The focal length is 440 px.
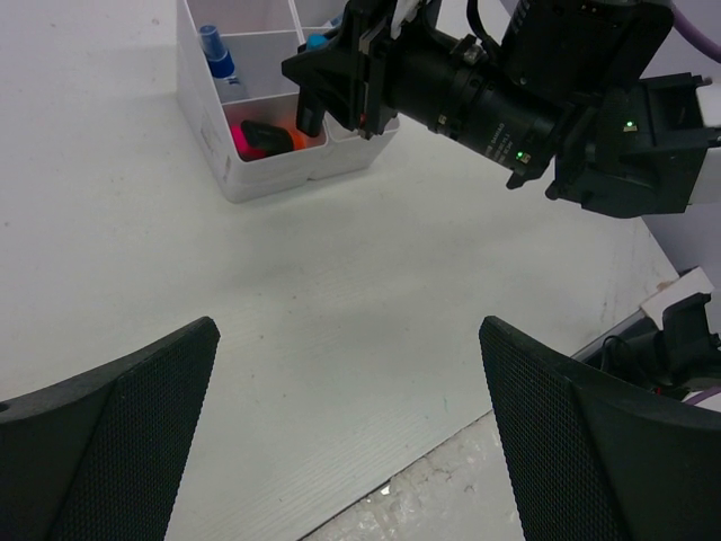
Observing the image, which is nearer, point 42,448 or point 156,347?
point 42,448

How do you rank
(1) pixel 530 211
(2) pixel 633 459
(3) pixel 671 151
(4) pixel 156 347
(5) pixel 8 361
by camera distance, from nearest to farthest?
1. (2) pixel 633 459
2. (4) pixel 156 347
3. (3) pixel 671 151
4. (5) pixel 8 361
5. (1) pixel 530 211

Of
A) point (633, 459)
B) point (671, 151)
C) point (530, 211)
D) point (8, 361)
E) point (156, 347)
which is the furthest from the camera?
point (530, 211)

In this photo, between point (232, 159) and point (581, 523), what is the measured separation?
1.191 feet

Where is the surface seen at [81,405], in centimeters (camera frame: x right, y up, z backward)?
(-5.3, -2.4, -8.0)

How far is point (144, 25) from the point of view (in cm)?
47.5

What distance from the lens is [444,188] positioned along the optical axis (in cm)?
56.2

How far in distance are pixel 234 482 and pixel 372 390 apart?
14.4cm

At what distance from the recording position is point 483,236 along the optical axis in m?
0.56

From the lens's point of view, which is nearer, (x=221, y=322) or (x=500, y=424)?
(x=500, y=424)

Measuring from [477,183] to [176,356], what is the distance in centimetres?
53.4

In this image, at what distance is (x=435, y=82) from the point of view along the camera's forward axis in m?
0.27

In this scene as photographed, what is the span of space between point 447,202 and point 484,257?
8.4cm

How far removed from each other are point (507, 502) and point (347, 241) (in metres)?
0.31

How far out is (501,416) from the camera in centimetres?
12.6

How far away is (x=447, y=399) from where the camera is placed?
0.45 meters

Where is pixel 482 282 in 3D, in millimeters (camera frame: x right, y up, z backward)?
(138, -10, -529)

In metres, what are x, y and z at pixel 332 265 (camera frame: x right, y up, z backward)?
(-0.036, 0.009, -0.455)

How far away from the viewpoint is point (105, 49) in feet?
1.46

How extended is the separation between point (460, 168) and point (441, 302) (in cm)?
20.3

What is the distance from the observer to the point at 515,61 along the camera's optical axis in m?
0.23

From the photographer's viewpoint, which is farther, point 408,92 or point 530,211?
point 530,211

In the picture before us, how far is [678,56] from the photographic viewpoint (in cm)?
65.9
